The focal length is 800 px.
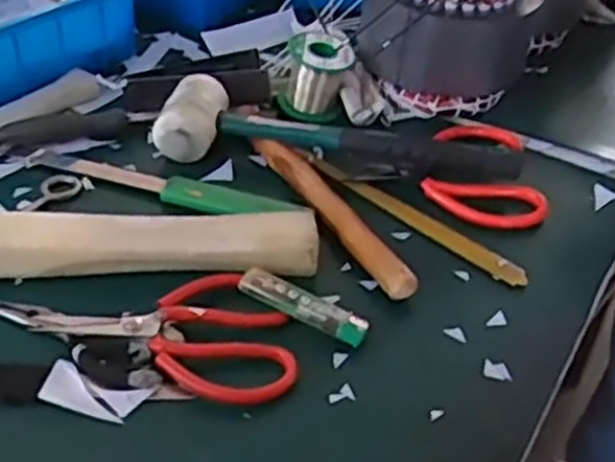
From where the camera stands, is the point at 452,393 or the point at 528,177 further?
the point at 528,177

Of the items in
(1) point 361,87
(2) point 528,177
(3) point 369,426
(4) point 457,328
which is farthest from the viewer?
(1) point 361,87

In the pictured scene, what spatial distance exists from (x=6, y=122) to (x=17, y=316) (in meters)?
0.222

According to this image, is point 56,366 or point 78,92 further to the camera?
point 78,92

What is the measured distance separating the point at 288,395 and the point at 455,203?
0.219 m

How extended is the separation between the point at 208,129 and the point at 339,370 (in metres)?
0.229

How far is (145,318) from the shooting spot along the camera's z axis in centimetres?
48.9

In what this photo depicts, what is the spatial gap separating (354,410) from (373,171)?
23.5 cm

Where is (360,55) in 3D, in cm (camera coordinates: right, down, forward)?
(4.7, -15.6, 71.5)

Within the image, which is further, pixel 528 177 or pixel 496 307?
pixel 528 177

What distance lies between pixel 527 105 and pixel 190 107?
1.147 feet

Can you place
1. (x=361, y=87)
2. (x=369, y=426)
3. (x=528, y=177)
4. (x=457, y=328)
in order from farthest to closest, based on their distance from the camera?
(x=361, y=87)
(x=528, y=177)
(x=457, y=328)
(x=369, y=426)

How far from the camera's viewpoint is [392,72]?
0.678m

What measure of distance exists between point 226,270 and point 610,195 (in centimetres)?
30.2

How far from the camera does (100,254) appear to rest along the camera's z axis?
518mm

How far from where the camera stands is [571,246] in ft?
2.036

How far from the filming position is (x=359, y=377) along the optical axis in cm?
48.7

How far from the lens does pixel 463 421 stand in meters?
0.462

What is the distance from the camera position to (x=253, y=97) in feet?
2.245

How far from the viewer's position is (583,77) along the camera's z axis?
796 mm

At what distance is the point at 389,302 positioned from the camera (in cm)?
53.9

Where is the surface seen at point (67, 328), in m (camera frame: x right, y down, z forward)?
(-0.148, 0.060, 0.486)

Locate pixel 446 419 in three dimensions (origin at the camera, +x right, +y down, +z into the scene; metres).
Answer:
(0.079, 0.108, 0.463)
